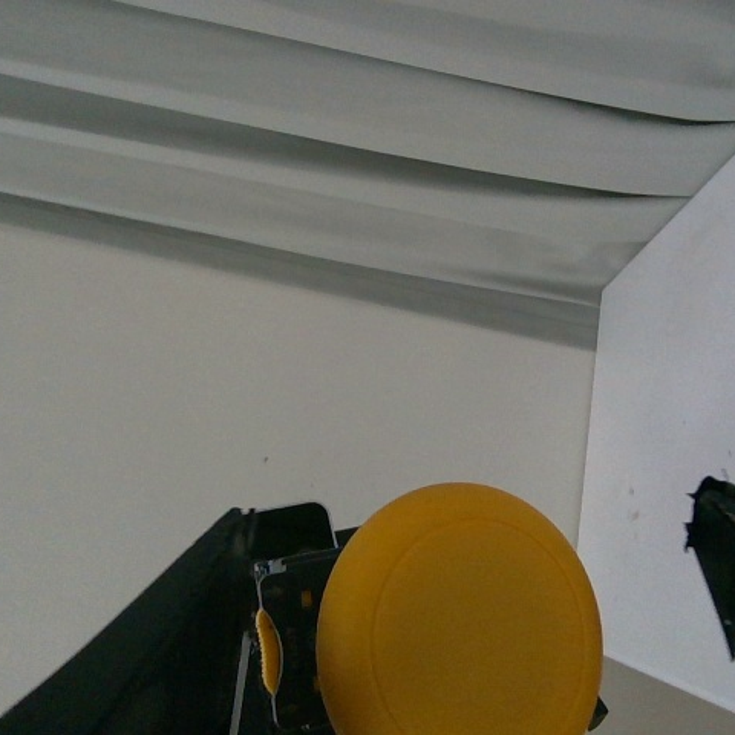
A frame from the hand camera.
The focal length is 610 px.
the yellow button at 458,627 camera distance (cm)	7.6
